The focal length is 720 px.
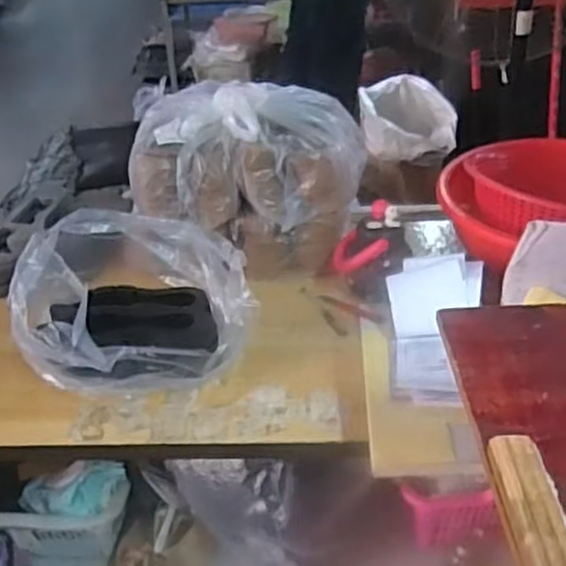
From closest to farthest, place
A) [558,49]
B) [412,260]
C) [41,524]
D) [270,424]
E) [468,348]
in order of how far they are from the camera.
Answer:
[468,348] < [270,424] < [412,260] < [41,524] < [558,49]

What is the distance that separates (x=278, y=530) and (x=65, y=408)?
0.384 m

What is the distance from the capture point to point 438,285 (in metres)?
1.126

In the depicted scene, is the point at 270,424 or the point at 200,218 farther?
the point at 200,218

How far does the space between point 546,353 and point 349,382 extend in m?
0.381

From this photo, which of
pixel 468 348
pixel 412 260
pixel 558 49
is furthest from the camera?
pixel 558 49

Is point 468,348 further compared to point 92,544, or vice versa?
point 92,544

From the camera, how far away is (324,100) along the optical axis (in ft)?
4.398

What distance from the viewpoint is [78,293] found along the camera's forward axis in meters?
0.941

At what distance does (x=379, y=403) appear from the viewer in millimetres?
984

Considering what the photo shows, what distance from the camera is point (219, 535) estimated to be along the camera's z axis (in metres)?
1.206

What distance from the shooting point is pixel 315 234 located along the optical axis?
1.264 meters

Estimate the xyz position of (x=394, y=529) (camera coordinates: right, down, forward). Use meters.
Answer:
(0.190, 0.421, 1.215)

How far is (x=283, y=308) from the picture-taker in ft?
4.150

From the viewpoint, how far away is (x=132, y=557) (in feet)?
4.040

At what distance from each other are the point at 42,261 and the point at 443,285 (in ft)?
1.956

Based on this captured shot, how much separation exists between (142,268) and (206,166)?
255 mm

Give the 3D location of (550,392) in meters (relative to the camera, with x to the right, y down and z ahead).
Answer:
(0.255, 0.105, 0.683)

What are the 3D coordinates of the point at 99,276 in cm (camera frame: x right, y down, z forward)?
(-33.6, -1.1, 132.5)

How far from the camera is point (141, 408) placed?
1032 mm

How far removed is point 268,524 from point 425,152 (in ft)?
5.828

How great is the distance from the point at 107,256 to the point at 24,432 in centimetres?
40.7

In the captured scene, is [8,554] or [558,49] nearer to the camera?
[8,554]
